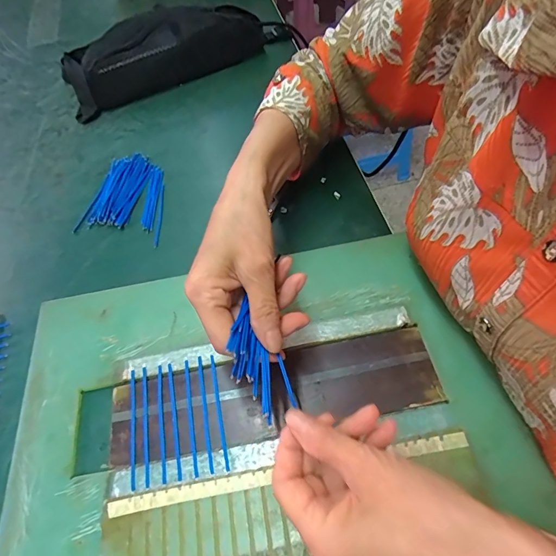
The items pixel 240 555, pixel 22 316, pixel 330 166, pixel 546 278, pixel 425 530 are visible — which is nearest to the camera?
pixel 425 530

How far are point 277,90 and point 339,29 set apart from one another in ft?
0.252

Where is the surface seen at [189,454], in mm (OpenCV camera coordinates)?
(-69, 137, 293)

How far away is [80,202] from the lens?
1.504 ft

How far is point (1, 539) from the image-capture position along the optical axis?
0.273m

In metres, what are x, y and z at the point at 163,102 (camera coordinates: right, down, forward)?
(-0.168, -0.257, 0.553)

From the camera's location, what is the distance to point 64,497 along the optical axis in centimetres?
28.4

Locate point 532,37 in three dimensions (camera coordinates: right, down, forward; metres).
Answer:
(0.123, -0.116, 0.182)

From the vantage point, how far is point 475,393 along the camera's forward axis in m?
0.297

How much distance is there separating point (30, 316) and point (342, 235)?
32.6 centimetres

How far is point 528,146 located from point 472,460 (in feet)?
0.699

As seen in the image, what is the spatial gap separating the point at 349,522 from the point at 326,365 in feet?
0.468

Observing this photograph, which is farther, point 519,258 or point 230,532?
point 230,532

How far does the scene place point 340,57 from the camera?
1.144 feet

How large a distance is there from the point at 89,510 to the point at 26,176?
41.2cm

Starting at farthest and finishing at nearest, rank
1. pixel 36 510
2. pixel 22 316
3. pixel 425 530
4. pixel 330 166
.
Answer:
pixel 330 166 → pixel 22 316 → pixel 36 510 → pixel 425 530

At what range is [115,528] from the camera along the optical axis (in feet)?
0.873

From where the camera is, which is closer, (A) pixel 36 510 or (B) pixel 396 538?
(B) pixel 396 538

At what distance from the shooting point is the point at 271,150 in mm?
305

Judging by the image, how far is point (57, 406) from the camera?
321 millimetres

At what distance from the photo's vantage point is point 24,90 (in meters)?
0.580

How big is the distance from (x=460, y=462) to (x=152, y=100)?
576 mm

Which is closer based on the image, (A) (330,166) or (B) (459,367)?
(B) (459,367)
